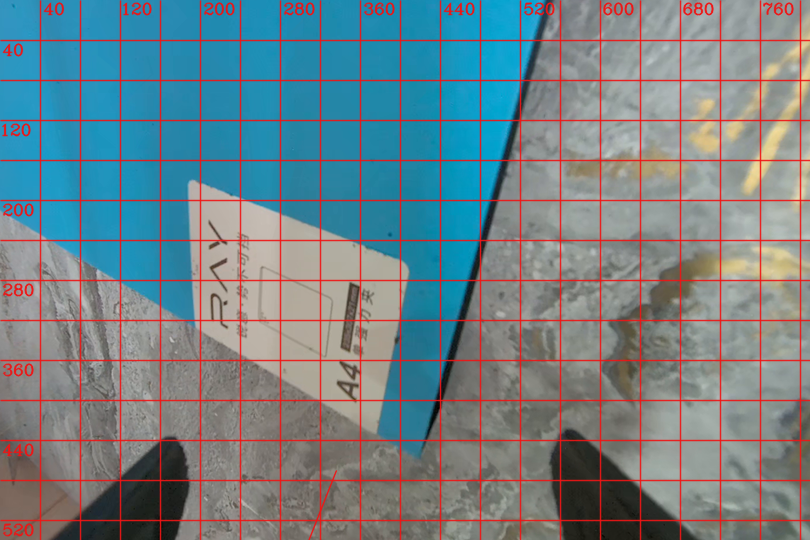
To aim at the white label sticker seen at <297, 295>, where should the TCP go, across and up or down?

Left: 0.021m and up: 0.015m

